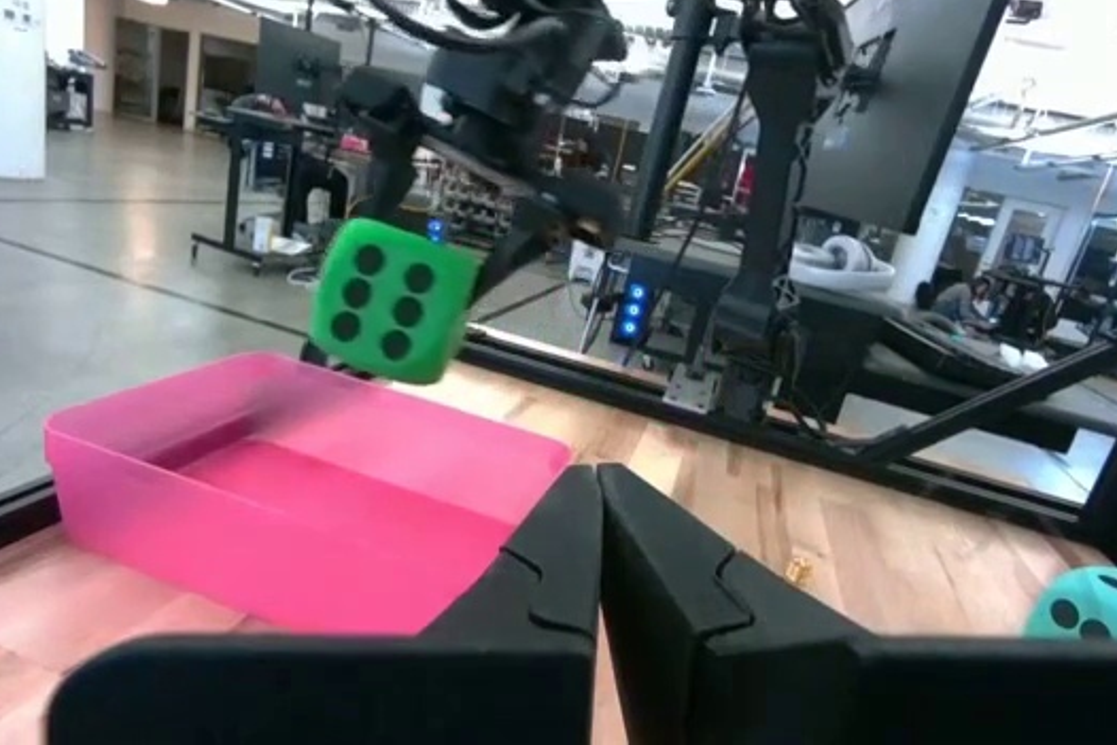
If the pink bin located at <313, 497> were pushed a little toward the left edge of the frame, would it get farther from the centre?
yes
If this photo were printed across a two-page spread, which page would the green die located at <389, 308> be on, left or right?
left
